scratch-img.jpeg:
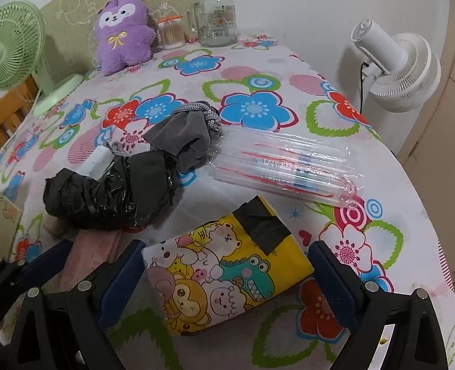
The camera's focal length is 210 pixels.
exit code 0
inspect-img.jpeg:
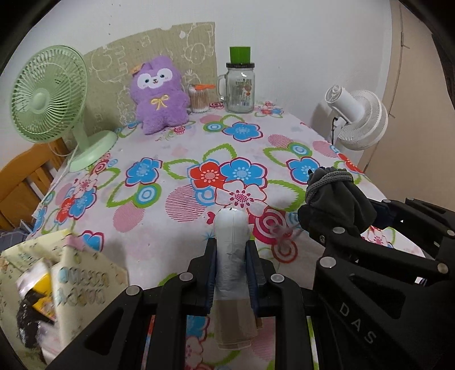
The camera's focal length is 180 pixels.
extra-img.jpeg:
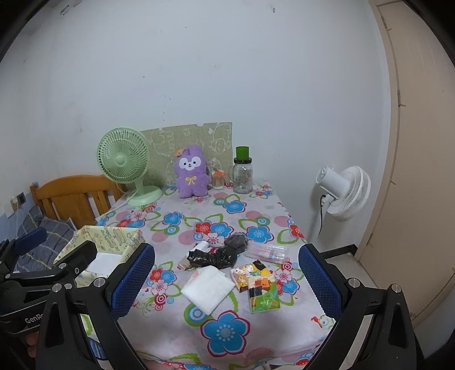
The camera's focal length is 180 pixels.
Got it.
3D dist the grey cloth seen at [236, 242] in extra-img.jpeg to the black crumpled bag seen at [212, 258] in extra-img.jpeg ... 7.5 cm
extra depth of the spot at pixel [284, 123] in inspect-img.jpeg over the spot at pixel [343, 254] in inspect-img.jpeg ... 32.7 cm
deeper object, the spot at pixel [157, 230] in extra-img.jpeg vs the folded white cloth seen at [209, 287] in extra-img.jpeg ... the spot at pixel [157, 230] in extra-img.jpeg
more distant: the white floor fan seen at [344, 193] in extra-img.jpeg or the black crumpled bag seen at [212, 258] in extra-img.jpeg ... the white floor fan
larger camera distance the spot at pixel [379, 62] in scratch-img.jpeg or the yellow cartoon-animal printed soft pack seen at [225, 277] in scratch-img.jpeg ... the spot at pixel [379, 62] in scratch-img.jpeg
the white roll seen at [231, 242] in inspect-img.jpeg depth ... 11.1 cm
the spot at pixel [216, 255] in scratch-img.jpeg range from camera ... 9.7 cm
